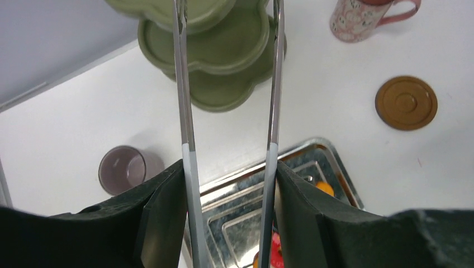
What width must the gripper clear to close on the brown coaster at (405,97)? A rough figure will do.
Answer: Approximately 110 millimeters.
